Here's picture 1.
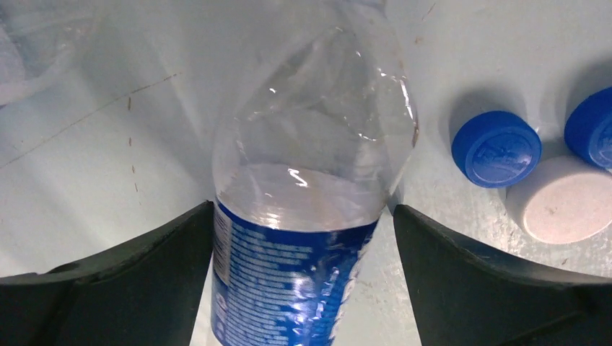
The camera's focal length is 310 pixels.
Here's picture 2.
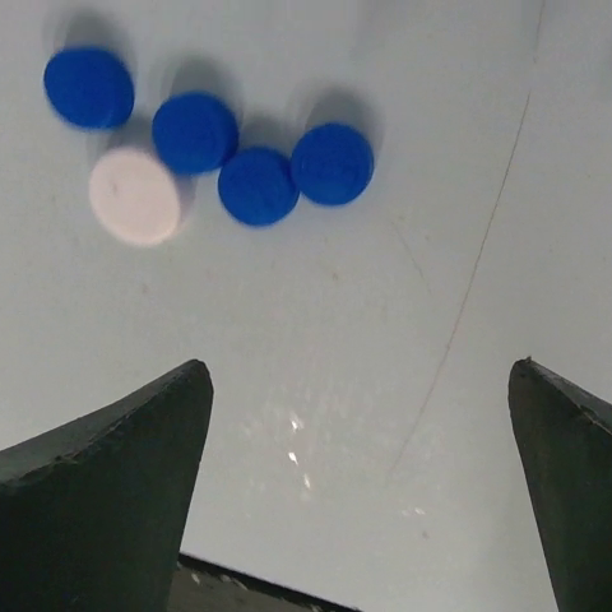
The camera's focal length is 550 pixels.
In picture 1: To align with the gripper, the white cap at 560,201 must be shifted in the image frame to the left.
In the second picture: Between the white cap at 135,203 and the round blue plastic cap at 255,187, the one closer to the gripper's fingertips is the round blue plastic cap.
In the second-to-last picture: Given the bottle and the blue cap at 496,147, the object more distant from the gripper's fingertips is the blue cap.
